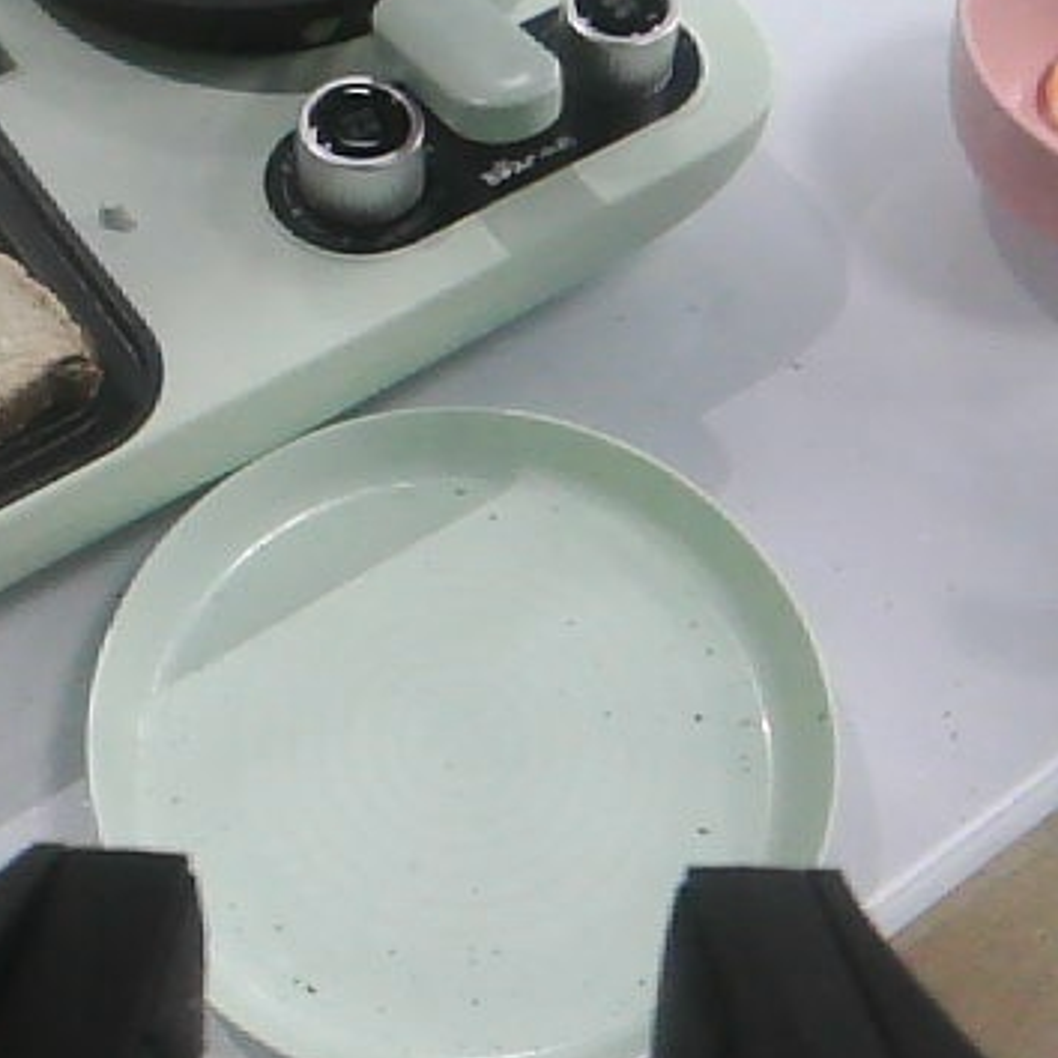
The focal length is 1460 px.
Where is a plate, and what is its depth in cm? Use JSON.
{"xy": [449, 679], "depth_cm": 38.4}
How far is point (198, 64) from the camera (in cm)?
40.8
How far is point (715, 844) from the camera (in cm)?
36.5
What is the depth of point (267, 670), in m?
0.382
